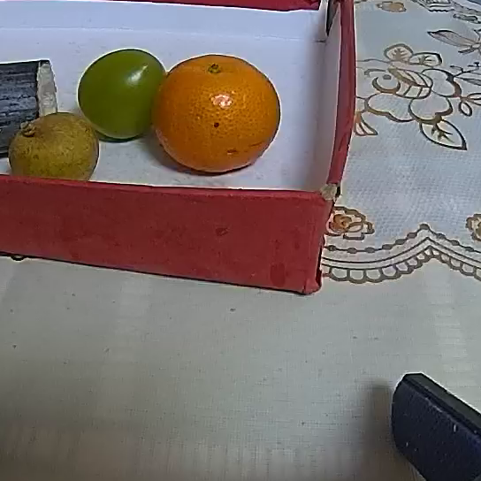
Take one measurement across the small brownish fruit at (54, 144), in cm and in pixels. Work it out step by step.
Real span ~ 2.9 cm
Endpoints: (11, 142), (99, 148)
Apparent span = sqrt((99 - 11)**2 + (148 - 142)**2) = 88 px
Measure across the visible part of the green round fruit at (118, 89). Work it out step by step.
Real span ~ 3.5 cm
Endpoints: (104, 140), (130, 49)
Apparent span = sqrt((130 - 104)**2 + (140 - 49)**2) = 95 px
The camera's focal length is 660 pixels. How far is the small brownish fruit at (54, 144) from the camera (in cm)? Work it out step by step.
Depth = focal length * real span / apparent span = 660 * 2.9 / 88 = 21.8 cm
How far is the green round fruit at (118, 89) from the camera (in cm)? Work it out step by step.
Depth = focal length * real span / apparent span = 660 * 3.5 / 95 = 24.3 cm
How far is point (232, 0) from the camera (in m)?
0.320
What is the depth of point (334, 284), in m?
0.191
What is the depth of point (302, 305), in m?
0.184
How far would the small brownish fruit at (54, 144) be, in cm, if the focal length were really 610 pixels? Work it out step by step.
Depth = focal length * real span / apparent span = 610 * 2.9 / 88 = 20.1 cm
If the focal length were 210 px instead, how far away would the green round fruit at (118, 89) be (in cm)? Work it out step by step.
Depth = focal length * real span / apparent span = 210 * 3.5 / 95 = 7.7 cm
